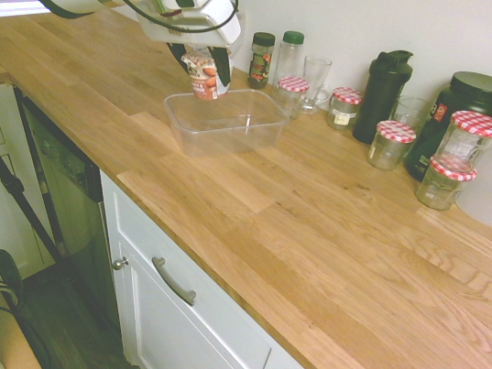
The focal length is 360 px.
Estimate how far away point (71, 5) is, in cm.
47.5
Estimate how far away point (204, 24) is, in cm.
56.9
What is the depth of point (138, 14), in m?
0.64
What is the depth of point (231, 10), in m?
0.55
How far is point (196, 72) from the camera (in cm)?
72.6
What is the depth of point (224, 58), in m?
0.64
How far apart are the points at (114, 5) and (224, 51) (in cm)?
21.7
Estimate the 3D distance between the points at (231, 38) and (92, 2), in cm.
20.8
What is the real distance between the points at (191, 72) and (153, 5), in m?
0.18
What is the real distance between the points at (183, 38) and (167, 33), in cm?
3.6
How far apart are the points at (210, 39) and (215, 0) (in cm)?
6.7
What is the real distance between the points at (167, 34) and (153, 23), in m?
0.03
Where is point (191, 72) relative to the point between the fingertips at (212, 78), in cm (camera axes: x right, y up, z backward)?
-4.0, 1.2, -0.4
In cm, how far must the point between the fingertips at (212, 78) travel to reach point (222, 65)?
6.9
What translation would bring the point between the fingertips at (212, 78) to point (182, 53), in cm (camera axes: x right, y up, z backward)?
-5.5, 3.9, 3.0
